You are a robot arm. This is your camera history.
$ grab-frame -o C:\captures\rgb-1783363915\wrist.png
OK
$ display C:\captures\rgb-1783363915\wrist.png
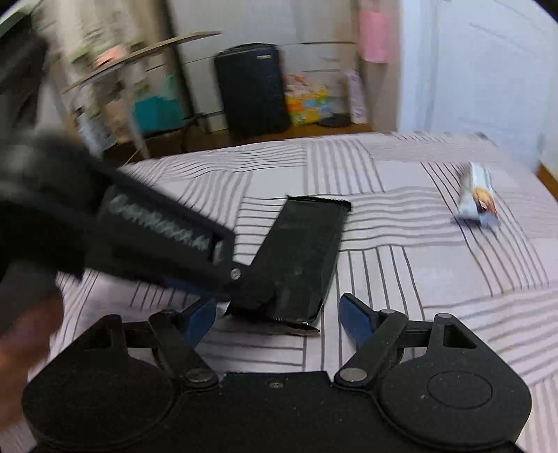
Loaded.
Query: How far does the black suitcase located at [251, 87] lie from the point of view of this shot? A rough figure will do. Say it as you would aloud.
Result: one hundred twenty-one centimetres
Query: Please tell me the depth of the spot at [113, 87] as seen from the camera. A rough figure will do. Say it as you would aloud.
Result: one hundred twenty-four centimetres
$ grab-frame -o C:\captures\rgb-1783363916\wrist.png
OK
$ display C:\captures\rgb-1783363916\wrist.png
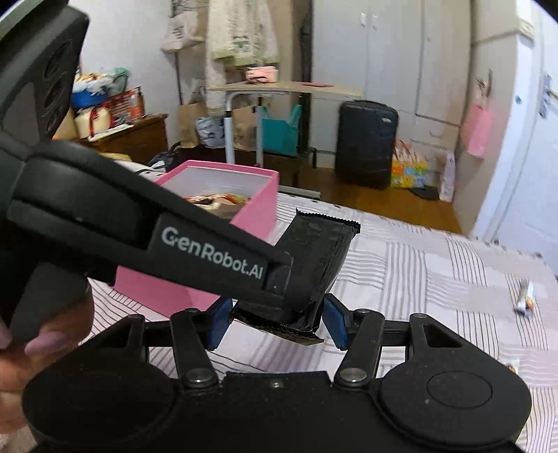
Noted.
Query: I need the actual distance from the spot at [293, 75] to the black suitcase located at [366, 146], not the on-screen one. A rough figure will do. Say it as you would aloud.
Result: seventy-five centimetres
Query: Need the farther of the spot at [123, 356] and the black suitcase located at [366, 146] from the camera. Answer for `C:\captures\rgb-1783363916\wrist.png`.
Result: the black suitcase located at [366, 146]
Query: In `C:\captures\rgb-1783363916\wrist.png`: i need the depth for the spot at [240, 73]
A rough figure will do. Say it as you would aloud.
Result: one hundred forty-nine centimetres
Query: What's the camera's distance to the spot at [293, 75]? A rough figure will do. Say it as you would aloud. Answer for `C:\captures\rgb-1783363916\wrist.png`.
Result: one hundred fifty-six centimetres
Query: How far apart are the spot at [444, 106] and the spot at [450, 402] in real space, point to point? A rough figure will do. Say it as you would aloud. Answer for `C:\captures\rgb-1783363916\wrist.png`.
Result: one hundred eighty-nine centimetres
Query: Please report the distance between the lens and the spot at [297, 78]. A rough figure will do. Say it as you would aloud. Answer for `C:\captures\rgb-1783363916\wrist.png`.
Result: one hundred sixty-three centimetres
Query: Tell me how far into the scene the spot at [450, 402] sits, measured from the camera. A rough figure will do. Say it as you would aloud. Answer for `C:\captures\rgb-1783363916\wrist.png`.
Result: four centimetres
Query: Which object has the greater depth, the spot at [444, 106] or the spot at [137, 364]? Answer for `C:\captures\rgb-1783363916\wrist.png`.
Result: the spot at [444, 106]
